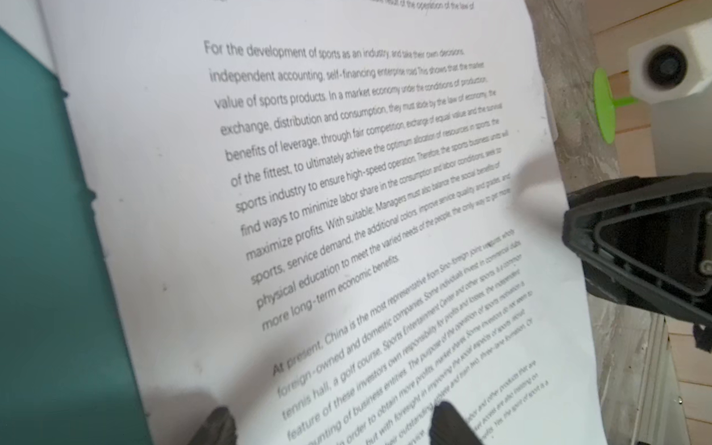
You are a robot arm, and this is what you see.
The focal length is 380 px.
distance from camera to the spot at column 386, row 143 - 145 millimeters.
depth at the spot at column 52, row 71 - 73 millimeters.
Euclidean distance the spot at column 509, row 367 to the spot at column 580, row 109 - 254 millimeters.
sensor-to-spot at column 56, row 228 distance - 74 millimeters.
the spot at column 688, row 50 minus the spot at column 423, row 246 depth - 37 millimeters.
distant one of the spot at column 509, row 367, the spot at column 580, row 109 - The spot at column 580, row 109.
